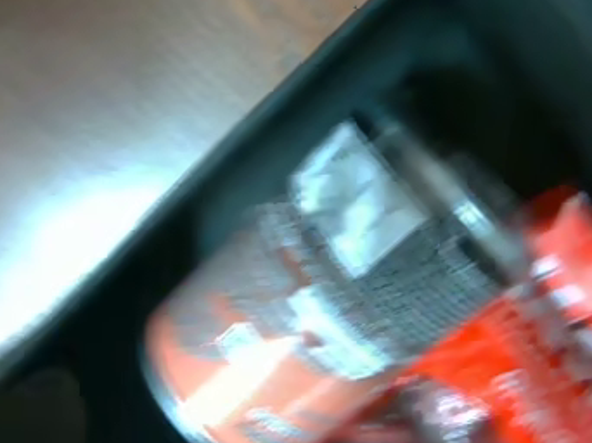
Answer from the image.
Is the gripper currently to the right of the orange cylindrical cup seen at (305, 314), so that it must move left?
yes
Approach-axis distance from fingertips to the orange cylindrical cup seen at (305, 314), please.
About 5.2 centimeters along the axis.
